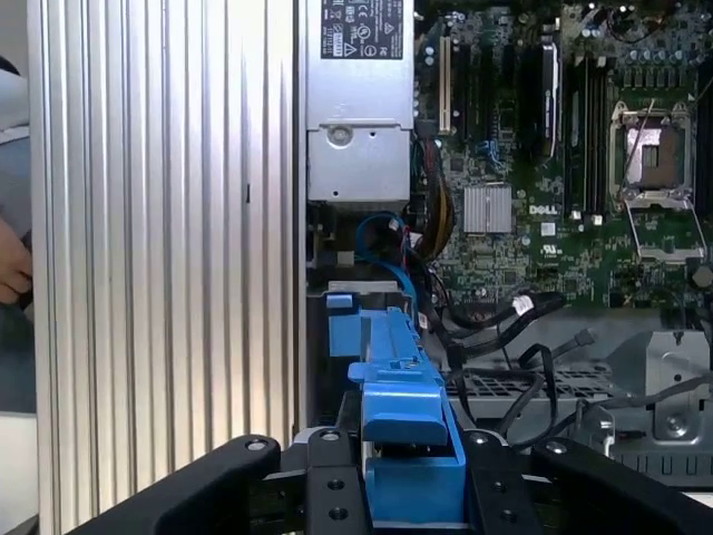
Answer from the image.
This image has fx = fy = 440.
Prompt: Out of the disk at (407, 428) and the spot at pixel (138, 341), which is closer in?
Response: the disk at (407, 428)

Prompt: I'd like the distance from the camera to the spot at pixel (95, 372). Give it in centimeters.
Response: 45.0 centimeters

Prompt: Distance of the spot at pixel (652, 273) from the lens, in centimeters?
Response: 41.2 centimeters

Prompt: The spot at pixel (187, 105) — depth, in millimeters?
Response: 435 millimeters

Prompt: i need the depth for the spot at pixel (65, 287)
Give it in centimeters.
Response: 44.3 centimeters

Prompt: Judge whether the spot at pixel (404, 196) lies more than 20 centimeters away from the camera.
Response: yes

